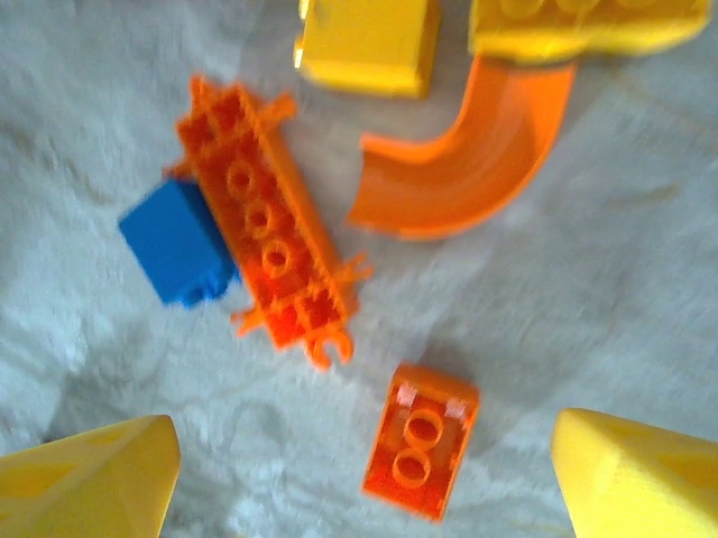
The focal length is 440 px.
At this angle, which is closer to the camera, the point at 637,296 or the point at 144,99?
the point at 637,296

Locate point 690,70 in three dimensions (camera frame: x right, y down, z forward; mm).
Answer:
(107, -65, 141)

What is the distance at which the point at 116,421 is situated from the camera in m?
0.220

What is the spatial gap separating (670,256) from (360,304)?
112 mm

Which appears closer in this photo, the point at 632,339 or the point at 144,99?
the point at 632,339

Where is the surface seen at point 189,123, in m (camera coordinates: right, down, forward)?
(-0.065, -0.056, 0.166)

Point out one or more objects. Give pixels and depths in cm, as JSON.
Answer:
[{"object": "small orange brick", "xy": [421, 441], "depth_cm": 15.6}]

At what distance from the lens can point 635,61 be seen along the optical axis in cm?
14.4

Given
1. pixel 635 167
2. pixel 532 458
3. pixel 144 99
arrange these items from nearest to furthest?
pixel 635 167, pixel 532 458, pixel 144 99

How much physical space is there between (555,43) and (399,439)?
5.66 inches

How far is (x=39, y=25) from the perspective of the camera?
20.4 cm

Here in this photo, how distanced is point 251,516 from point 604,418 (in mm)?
180

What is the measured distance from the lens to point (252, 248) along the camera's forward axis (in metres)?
0.165

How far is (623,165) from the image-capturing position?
149 millimetres

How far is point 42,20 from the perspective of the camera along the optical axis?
0.204 metres

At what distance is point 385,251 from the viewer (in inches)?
6.86

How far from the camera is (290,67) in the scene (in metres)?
0.176

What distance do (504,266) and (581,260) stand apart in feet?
0.087
